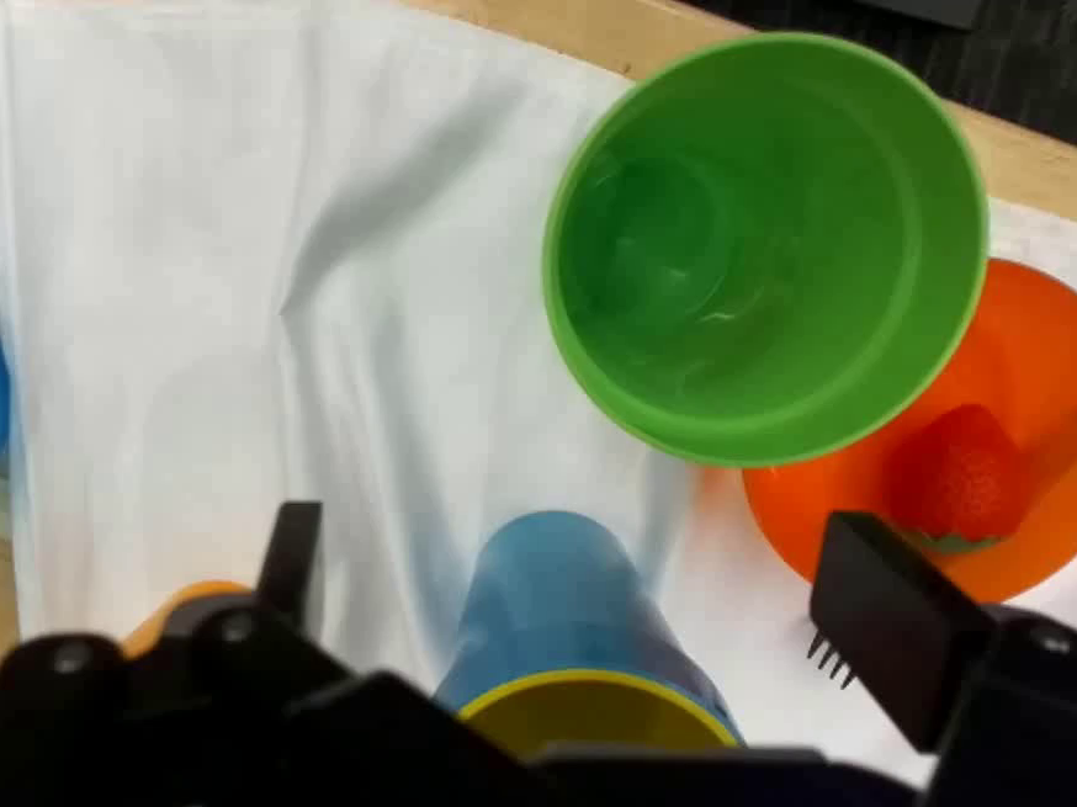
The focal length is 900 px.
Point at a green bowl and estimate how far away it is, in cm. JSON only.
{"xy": [762, 272], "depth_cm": 30.2}
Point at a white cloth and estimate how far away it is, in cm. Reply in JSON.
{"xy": [275, 162], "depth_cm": 33.4}
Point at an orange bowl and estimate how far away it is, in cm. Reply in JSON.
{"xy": [1035, 365], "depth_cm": 30.5}
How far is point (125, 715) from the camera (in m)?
0.106
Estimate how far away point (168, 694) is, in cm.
10.9
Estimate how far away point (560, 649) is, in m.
0.221
